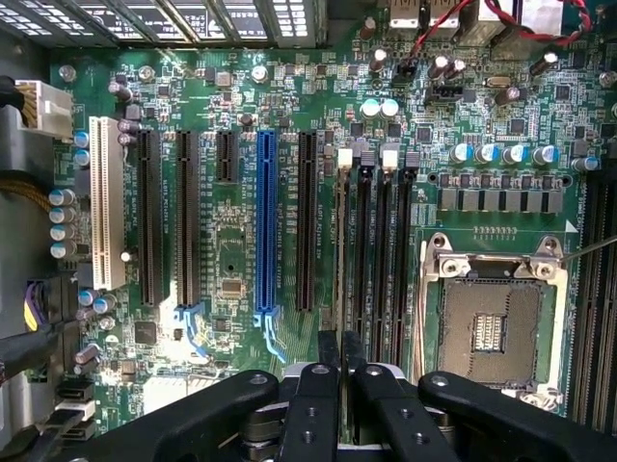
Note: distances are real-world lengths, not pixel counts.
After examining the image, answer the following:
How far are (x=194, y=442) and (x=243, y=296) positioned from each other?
4.57 inches

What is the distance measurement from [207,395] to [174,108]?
14.9 cm

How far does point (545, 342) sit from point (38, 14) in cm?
28.1

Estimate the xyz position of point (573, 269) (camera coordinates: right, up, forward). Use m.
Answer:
(0.135, -0.018, 0.191)

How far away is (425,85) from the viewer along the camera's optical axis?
0.607 feet

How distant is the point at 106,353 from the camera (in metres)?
0.20

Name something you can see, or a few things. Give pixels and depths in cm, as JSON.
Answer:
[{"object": "ram", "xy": [338, 269], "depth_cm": 19.1}]

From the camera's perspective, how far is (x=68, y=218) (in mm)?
194

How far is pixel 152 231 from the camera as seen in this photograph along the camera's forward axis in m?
0.19

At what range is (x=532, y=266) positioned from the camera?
186 millimetres

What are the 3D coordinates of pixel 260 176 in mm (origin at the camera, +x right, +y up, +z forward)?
(-23, 29, 184)

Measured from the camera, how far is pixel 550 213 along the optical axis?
0.18m

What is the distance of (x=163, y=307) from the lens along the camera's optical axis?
201 millimetres

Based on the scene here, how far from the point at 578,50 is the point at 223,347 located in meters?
0.23

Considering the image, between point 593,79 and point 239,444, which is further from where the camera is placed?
point 593,79

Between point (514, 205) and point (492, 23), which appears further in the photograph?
point (514, 205)

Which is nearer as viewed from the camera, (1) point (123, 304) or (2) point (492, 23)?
(2) point (492, 23)

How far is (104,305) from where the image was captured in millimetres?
194
